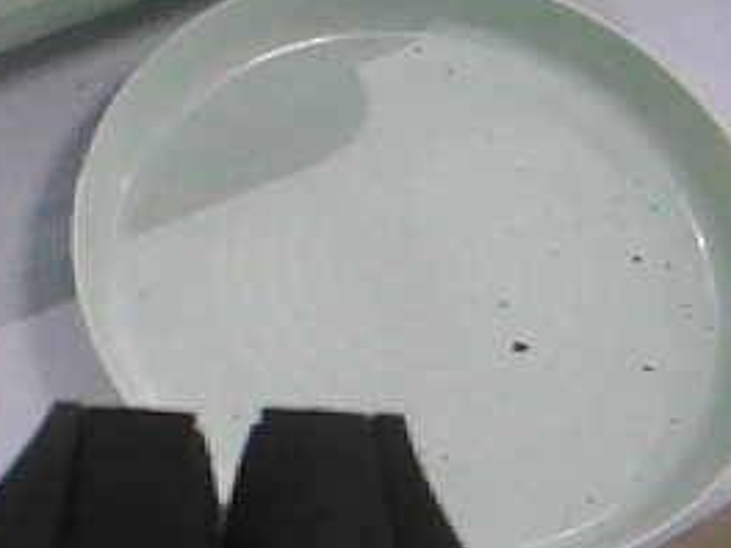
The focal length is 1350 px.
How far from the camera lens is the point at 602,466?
1.144 feet

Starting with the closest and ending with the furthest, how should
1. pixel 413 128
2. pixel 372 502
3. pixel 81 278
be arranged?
pixel 372 502
pixel 81 278
pixel 413 128

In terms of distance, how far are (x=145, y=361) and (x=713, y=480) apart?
139 mm

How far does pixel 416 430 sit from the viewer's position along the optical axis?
0.347 meters

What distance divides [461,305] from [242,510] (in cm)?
26.5

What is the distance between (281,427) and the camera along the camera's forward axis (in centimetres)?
10.9

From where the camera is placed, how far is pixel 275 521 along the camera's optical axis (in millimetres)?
96

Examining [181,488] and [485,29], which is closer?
[181,488]

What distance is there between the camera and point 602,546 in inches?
12.86

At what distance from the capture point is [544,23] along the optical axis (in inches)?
15.90

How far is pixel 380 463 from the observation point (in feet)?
0.349

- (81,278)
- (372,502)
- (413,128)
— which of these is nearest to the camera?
(372,502)

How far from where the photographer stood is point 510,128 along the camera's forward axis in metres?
0.397

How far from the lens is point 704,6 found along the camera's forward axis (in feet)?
1.437

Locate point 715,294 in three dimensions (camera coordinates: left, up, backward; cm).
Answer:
(-9.3, -0.5, -37.8)

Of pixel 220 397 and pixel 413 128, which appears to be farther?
pixel 413 128

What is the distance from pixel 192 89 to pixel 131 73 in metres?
0.023

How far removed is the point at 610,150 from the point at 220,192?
114mm

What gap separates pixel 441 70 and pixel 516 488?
0.129m

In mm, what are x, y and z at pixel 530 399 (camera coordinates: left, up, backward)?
(-42, -32, -355)

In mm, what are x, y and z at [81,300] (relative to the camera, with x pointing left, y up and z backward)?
(69, -7, -327)

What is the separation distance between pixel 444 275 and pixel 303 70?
2.99 inches

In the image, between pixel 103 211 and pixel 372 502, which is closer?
pixel 372 502
